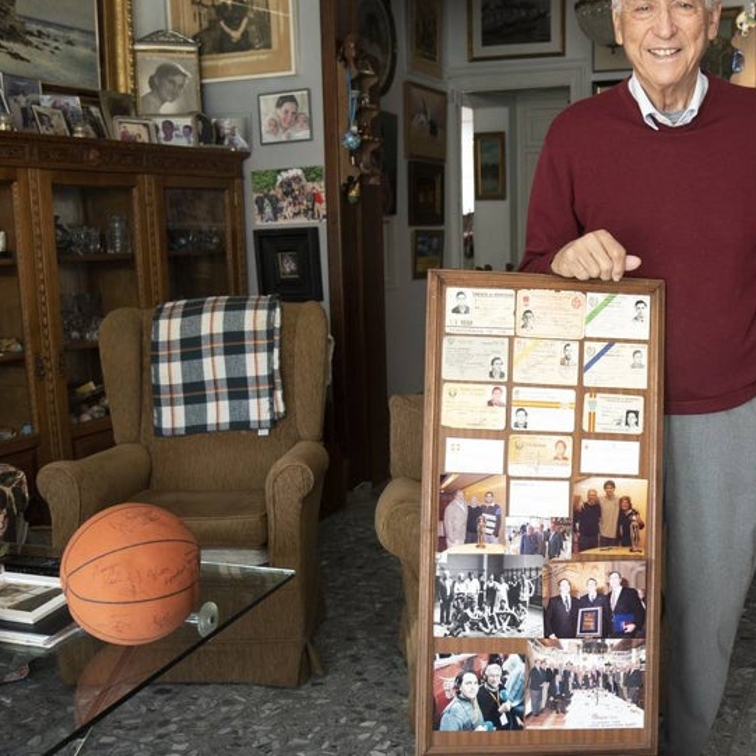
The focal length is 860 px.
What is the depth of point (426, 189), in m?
5.051
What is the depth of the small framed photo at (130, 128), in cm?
380.1
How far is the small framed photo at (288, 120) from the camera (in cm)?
401.6
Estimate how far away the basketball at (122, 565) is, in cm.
146.1
